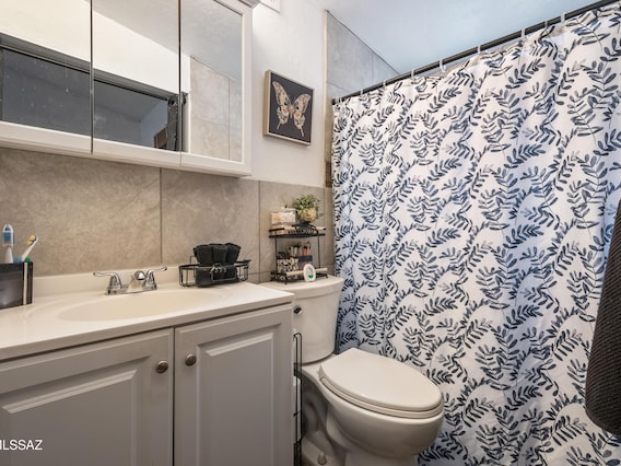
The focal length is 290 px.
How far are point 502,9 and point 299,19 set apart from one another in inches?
46.0

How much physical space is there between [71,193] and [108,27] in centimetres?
59

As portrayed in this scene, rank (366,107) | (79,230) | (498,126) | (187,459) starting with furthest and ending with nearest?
(366,107) → (498,126) → (79,230) → (187,459)

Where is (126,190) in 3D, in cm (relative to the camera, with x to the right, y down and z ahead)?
(-71, -16, 108)

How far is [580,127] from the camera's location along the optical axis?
106cm

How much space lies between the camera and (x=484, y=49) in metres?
1.29

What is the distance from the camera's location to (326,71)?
6.05ft

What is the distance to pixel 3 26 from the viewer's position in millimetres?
809

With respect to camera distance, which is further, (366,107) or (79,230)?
(366,107)

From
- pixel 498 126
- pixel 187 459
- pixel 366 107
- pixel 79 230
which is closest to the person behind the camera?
pixel 187 459

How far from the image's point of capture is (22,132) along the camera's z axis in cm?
81

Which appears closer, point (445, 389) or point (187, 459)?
point (187, 459)

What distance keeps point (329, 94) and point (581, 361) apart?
178cm

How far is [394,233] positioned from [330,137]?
0.79m

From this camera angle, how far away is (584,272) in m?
1.05

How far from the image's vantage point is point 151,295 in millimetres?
1031

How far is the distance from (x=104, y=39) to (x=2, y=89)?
0.35 meters

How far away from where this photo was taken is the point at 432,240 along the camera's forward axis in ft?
4.61

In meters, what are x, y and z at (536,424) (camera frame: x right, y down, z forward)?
(0.86, 0.73, 1.15)

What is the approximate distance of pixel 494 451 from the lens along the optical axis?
3.99 ft

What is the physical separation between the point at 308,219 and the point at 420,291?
0.67m

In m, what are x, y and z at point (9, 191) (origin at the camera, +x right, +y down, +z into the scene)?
(-0.95, -0.13, 0.87)
